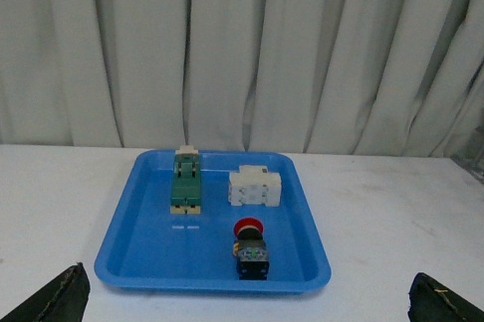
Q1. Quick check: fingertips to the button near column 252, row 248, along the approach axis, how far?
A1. ~11.3 in

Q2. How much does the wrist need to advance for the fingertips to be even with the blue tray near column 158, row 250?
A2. ~12.8 in

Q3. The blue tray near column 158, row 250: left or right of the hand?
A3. Left

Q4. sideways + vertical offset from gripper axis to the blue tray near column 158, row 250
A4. Left: 2.8 in and down: 10.2 in

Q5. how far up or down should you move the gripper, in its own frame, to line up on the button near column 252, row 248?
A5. Down: 8.9 in

